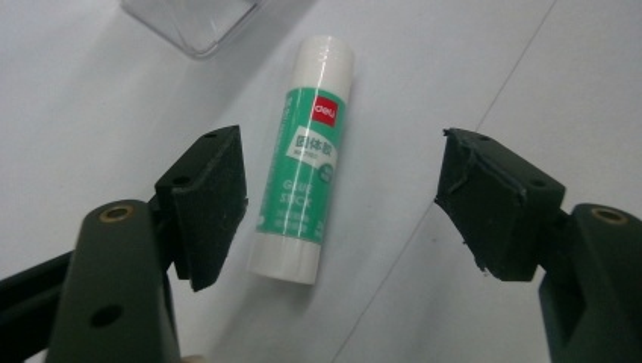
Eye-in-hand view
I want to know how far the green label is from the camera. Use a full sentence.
Along the camera's viewing axis, the green label is 11.8 cm out.
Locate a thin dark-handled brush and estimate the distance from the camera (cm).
I don't see any thin dark-handled brush in this image.
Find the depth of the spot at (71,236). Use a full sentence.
Seen from the camera, the spot at (71,236) lies at a depth of 13.4 cm.
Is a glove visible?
no
